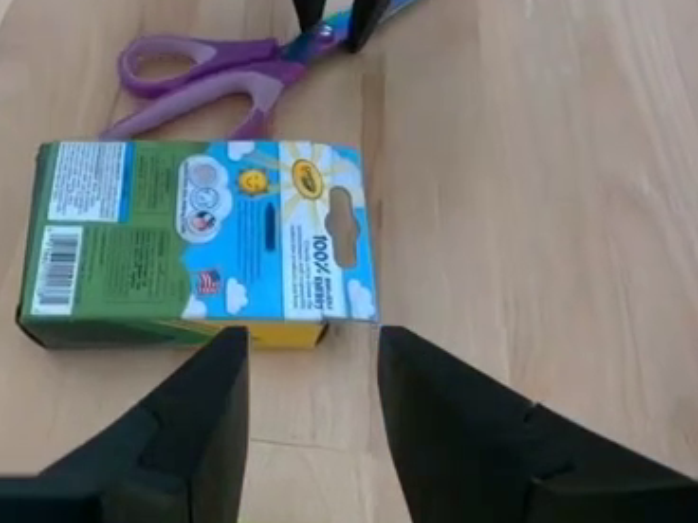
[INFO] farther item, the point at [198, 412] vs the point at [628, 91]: point at [628, 91]
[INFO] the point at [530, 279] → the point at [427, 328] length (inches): 1.8
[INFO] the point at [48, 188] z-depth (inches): 7.9
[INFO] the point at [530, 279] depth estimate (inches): 9.8
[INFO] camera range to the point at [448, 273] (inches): 9.6
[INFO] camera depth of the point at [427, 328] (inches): 9.1
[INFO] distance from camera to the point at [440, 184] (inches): 10.3
